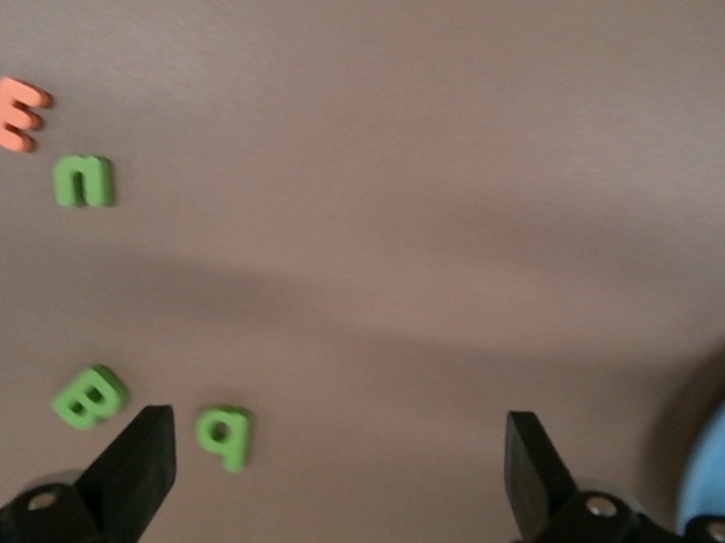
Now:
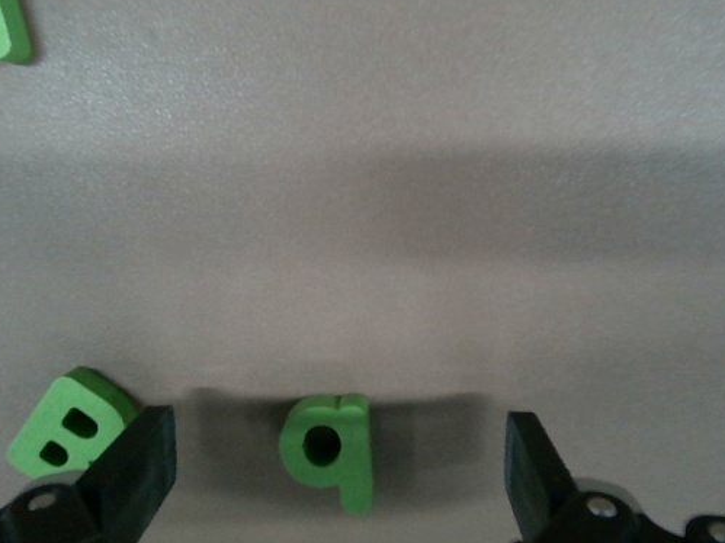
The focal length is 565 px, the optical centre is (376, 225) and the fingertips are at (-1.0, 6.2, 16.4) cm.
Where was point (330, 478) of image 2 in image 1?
[220, 449]
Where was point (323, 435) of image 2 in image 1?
[222, 427]
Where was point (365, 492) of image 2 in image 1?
[239, 460]
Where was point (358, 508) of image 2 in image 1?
[233, 468]
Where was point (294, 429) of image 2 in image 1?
[206, 421]
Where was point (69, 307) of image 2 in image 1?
[99, 330]
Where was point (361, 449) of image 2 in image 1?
[239, 437]
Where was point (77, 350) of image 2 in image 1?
[99, 354]
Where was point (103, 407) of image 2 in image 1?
[109, 389]
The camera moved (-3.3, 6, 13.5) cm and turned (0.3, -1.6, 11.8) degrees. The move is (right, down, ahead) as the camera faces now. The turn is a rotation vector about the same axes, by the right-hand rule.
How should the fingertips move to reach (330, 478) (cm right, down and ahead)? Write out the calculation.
In image 1: (220, 449)
Lens distortion: too large to triangulate
Depth by eye ≈ 15.2 cm
Right of the camera = (x - centre x) · depth / focal length = (330 - 376) · 15.2 / 565 = -1.2 cm
Down from the camera = (y - centre y) · depth / focal length = (478 - 225) · 15.2 / 565 = 6.8 cm
From the fingertips = (right, down, depth) - fingertips = (-1.2, 6.8, 15.2) - (-1.0, 6.2, 16.4) = (-0.2, 0.6, -1.2) cm
Would the fingertips close on that exact spot? yes
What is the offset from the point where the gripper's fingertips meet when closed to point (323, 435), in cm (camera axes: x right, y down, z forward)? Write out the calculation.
In image 1: (222, 427)
Lens distortion: small
With the camera's turn undone = (222, 427) rotated by (-0.3, 1.6, -11.8) degrees = (283, 455)
Parallax in x = 283 - 323 = -40 px
Pixels from centre = 283 - 376 = -93 px
Depth = (focal length · move right - pixels from centre · move ahead) / parallax = (565 · (-3.3) - (-93) · 13.5) / (-40) = (-1864.5 - (-1255.5)) / (-40) = -609 / (-40) = 15.2 cm
Right of the camera = (x - centre x) · depth / focal length = (323 - 376) · 15.2 / 565 = -1.4 cm
Down from the camera = (y - centre y) · depth / focal length = (435 - 225) · 15.2 / 565 = 5.6 cm
From the fingertips = (right, down, depth) - fingertips = (-1.4, 5.6, 15.2) - (-1.0, 6.2, 16.4) = (-0.4, -0.6, -1.2) cm
Would the fingertips close on that exact spot? yes
